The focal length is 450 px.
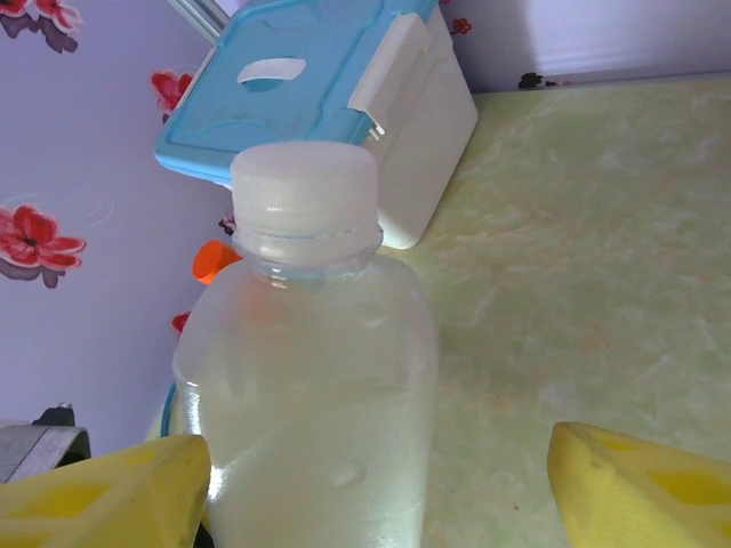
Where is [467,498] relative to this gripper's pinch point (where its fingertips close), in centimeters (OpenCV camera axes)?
(7.8, 14.4, 26.3)

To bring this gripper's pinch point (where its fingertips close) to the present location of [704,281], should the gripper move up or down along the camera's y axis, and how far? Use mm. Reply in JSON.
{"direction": "up", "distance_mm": 32}

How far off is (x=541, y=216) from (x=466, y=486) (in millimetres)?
250

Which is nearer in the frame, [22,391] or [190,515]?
[190,515]

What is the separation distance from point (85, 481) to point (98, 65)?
2.079ft

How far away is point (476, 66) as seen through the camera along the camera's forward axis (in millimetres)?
517

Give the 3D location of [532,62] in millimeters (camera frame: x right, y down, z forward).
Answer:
(177, -230, 477)

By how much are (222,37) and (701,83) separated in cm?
52.3

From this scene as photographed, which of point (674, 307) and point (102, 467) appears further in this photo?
point (674, 307)

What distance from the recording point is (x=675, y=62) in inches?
16.02

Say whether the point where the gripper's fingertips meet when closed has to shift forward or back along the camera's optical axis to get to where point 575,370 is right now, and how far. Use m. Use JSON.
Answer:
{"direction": "forward", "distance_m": 0.257}

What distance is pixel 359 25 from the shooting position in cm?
39.2

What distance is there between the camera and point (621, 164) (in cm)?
39.5

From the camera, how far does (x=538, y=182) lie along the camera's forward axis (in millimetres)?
435

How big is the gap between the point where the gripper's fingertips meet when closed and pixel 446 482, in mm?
316

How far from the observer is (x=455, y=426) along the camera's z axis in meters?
0.385

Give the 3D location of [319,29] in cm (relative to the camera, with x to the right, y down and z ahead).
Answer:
(-4.8, -24.0, 43.1)

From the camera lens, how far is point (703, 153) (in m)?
0.361

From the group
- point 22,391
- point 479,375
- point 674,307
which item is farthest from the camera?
point 22,391

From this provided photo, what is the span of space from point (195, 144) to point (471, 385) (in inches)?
14.79

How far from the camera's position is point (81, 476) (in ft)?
0.236

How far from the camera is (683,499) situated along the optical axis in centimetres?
6.9

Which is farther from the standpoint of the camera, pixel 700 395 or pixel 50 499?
pixel 700 395

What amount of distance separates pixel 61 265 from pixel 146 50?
0.304m

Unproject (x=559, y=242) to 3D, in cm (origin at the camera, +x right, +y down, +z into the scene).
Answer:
(17.2, -2.9, 40.0)

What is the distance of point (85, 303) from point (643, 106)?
68.8cm

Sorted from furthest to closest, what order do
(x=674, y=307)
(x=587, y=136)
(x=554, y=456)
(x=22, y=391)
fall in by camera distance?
(x=22, y=391) → (x=587, y=136) → (x=674, y=307) → (x=554, y=456)
